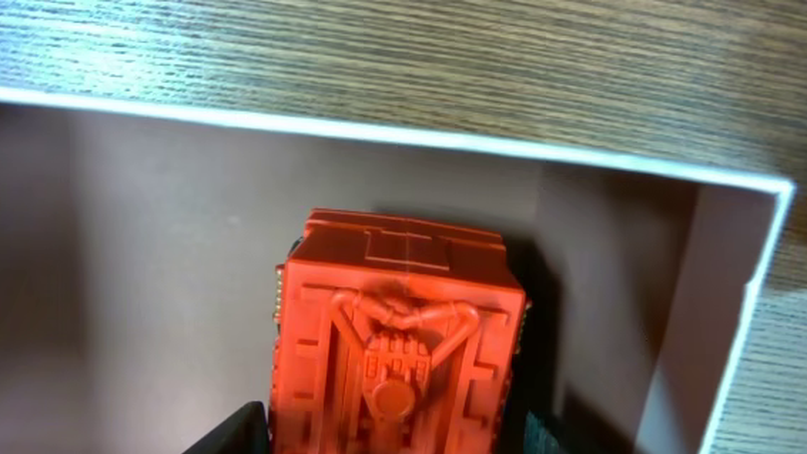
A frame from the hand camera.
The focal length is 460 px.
The straight-line distance between the gripper tips and the red toy seen at [395, 343] is one inch.
